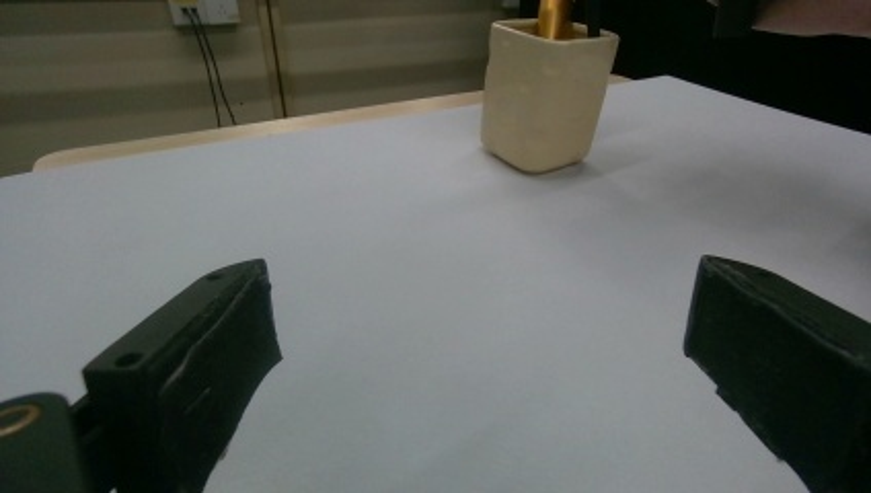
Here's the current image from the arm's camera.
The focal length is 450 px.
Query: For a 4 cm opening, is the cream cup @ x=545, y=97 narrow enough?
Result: nope
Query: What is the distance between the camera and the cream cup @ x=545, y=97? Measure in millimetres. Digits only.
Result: 336
